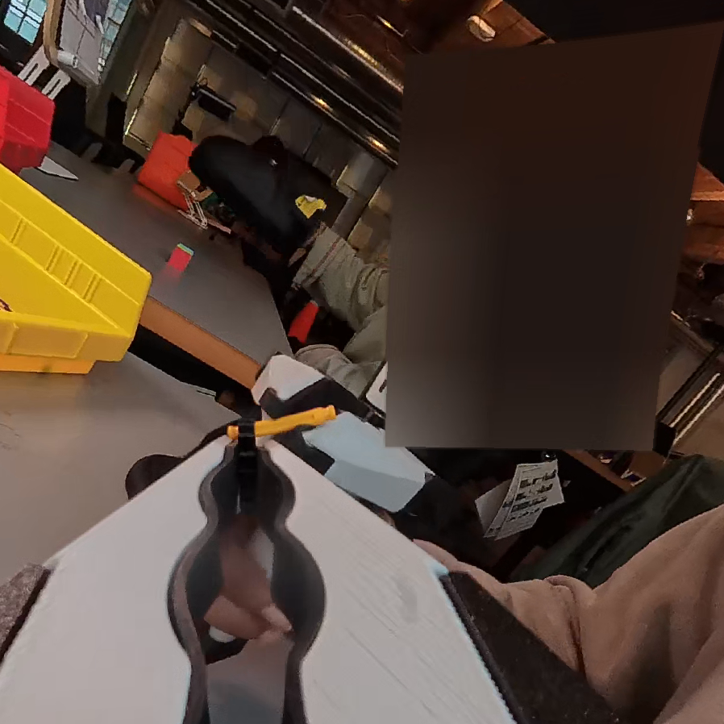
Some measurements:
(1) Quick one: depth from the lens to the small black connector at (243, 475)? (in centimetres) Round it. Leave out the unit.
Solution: 13
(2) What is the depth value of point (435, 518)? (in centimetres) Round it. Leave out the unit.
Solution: 23
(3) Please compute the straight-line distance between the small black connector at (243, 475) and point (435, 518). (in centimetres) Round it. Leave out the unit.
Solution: 11
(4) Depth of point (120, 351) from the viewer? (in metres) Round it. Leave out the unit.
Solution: 0.54
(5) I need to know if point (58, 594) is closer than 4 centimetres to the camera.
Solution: No
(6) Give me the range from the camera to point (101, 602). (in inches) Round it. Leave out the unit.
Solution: 3
